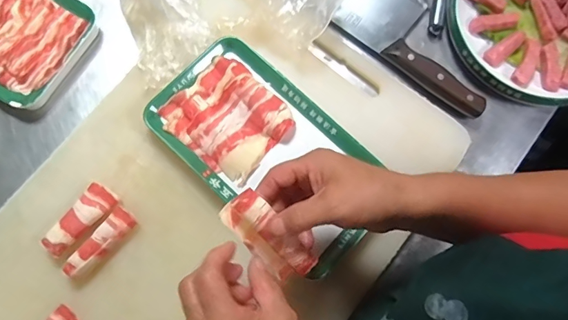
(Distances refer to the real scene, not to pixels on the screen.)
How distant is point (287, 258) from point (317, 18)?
0.26m

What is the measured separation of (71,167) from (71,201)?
0.121ft

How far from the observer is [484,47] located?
513 mm

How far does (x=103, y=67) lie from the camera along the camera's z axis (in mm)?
507

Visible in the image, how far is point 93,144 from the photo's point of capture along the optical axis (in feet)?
1.56

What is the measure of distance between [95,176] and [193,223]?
11.6 cm

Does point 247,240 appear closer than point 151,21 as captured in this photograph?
Yes

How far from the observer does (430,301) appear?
0.875 ft

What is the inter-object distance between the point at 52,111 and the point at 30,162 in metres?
0.06

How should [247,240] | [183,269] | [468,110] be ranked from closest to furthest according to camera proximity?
1. [247,240]
2. [183,269]
3. [468,110]

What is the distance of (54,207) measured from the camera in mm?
455

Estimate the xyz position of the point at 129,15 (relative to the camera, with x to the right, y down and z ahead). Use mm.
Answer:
(-177, -165, 509)

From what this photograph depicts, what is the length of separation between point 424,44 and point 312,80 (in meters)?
0.14

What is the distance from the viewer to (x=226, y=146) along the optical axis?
1.465 feet

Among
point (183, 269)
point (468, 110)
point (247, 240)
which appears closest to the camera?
point (247, 240)

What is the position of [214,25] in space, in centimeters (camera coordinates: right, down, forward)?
(-7.7, -14.9, 49.4)

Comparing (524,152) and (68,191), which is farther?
(524,152)

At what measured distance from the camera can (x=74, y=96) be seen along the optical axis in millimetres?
498

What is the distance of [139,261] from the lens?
44.1 cm

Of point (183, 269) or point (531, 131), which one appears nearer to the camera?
point (183, 269)

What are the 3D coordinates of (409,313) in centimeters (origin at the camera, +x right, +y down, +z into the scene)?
(7.8, 9.6, 27.9)

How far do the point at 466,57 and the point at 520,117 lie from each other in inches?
3.67

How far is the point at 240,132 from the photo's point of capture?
0.46 meters
